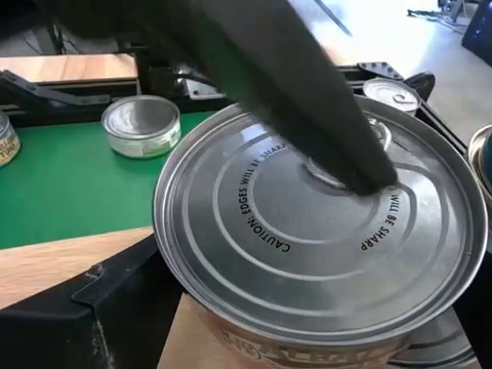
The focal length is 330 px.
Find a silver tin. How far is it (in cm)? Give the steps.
Pixel: (321, 238)
Endpoints: (155, 233), (487, 233)
Size in pixels = 487 - 155 = 332 px
True size: about 8.1 cm
Distance from the camera = focal length * true size / size in pixels = 330 * 8.1 / 332 = 8.1 cm
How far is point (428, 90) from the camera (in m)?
0.552
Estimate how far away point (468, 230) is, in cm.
8.2
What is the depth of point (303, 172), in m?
0.089
